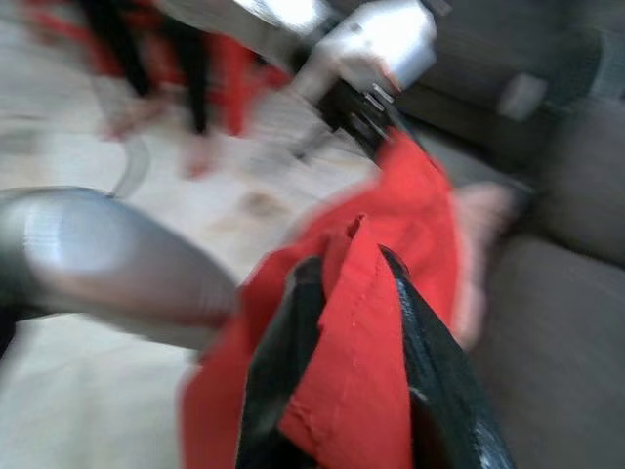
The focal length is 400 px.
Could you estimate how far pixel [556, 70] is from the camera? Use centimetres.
84.1

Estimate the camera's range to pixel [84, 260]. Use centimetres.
25.3

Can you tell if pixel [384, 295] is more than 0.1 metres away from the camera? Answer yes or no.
No.

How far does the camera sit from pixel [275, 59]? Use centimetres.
29.1

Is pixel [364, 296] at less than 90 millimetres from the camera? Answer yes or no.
Yes.

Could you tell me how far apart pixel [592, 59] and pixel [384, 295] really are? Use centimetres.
97.3

